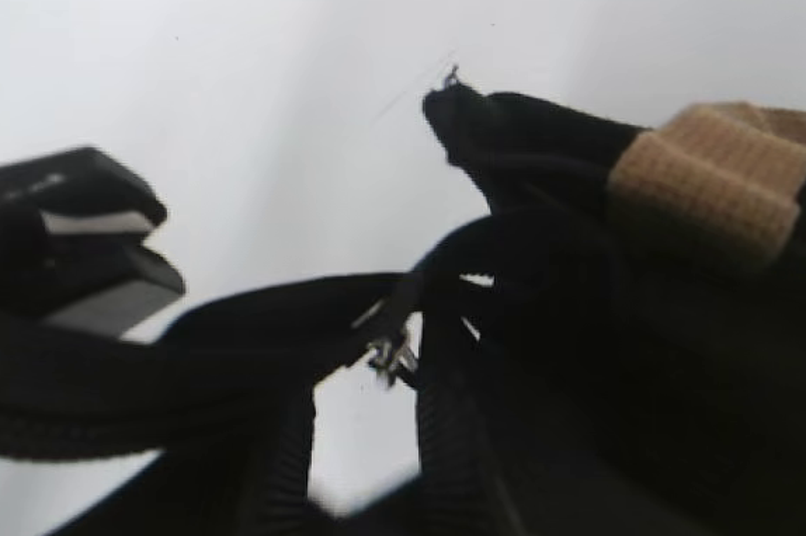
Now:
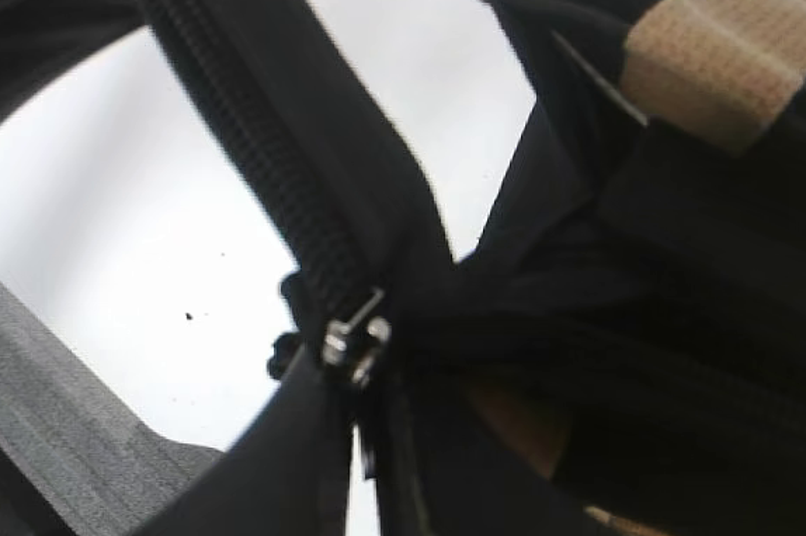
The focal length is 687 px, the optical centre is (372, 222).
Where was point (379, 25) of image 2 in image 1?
[290, 219]
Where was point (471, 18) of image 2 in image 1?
[380, 194]
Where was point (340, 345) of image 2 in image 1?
moved
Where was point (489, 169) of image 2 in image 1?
hidden
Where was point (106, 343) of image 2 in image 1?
out of view
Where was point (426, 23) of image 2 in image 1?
[336, 207]
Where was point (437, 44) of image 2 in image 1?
[352, 225]
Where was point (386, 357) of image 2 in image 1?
on the gripper
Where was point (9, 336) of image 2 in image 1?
out of view
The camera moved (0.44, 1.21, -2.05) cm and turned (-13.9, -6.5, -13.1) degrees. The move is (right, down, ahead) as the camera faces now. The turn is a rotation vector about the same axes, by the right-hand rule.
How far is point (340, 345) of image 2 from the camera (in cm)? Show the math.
Match in image 1: it moved, so can't triangulate
Depth ≈ 9.5 cm
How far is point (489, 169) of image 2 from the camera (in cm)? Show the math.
Match in image 1: hidden, so can't triangulate
Depth ≈ 31.3 cm
